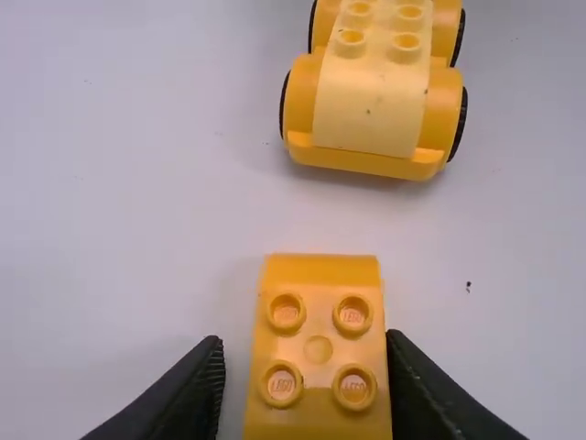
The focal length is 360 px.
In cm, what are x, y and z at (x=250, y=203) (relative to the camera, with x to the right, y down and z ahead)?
(-1.8, -0.7, 13.0)

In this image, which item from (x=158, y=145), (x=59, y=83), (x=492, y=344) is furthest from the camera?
(x=59, y=83)

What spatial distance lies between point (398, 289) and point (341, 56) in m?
0.07

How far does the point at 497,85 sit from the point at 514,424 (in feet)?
0.44

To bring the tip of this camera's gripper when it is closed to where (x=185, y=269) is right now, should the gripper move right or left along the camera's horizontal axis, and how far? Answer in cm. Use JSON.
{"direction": "left", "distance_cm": 3.9}

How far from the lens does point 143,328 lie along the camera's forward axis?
10.9 centimetres

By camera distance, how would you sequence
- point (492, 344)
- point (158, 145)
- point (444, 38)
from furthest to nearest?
point (158, 145)
point (444, 38)
point (492, 344)

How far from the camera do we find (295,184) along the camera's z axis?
0.13 m

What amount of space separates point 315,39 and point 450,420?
0.14 metres

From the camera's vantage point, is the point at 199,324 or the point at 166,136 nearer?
the point at 199,324

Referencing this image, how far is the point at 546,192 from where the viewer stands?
12.7 cm

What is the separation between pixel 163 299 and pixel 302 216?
0.175ft

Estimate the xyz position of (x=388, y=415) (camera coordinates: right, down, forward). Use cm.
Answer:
(1.9, 4.2, 7.7)

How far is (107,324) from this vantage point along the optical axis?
0.11 metres

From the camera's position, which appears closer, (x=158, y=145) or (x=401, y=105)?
(x=401, y=105)

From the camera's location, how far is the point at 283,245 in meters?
0.12

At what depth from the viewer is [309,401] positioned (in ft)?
0.26

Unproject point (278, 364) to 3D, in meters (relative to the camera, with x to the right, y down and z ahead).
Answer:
(-0.005, 0.032, 0.081)

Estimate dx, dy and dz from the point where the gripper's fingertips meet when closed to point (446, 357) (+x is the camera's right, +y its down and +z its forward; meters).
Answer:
(0.041, 0.004, 0.006)

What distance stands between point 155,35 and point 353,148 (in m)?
0.14

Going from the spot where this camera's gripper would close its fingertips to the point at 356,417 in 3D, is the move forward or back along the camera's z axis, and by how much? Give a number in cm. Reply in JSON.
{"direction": "back", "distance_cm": 1.7}

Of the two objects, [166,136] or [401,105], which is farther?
[166,136]

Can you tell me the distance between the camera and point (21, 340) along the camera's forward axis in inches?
4.29

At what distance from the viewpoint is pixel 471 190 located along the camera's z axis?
0.13m

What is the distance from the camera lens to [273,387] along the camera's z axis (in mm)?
82

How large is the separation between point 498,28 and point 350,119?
126 mm

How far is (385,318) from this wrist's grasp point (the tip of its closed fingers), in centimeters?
2.9
